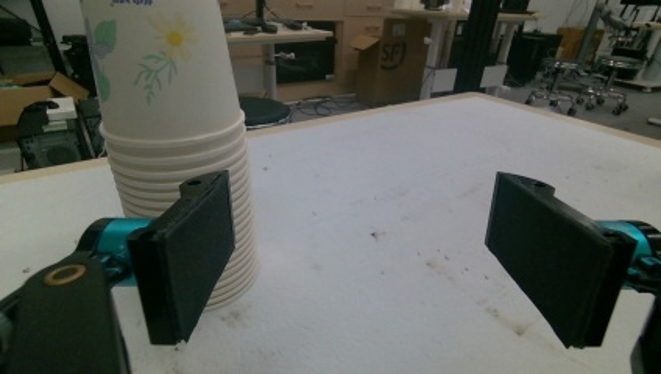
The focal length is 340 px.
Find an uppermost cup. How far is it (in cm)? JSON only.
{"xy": [166, 88], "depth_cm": 14.5}
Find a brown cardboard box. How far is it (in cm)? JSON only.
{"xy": [393, 53], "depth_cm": 260.8}
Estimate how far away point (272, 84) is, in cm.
200.9
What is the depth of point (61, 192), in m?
0.318
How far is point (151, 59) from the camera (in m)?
0.139
